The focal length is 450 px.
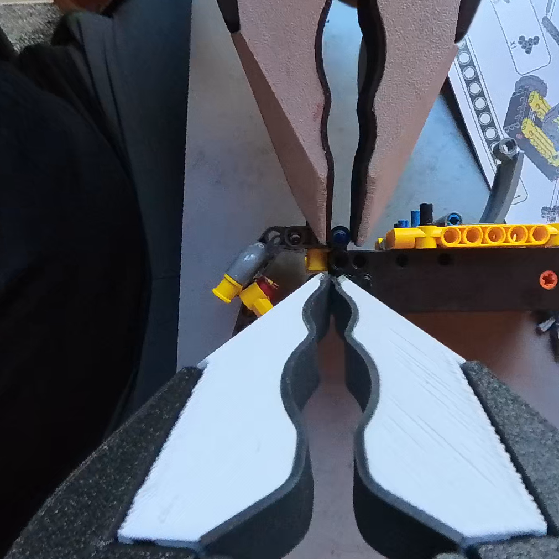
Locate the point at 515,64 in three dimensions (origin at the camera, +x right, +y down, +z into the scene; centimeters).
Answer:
(12.4, -10.9, 22.8)

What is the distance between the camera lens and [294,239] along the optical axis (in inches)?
6.41

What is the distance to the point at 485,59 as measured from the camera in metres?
0.23

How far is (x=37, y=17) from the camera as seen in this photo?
46.01 inches

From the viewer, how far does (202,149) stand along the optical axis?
261 mm

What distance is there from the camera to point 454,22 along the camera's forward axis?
12.6 cm

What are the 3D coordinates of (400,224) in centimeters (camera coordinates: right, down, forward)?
(5.4, -2.2, 19.0)

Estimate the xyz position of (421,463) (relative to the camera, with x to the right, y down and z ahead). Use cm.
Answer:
(2.4, 3.1, 6.9)

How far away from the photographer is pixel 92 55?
15.61 inches

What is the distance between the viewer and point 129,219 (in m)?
0.34

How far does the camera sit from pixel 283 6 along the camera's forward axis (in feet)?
0.41

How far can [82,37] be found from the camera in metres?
0.41
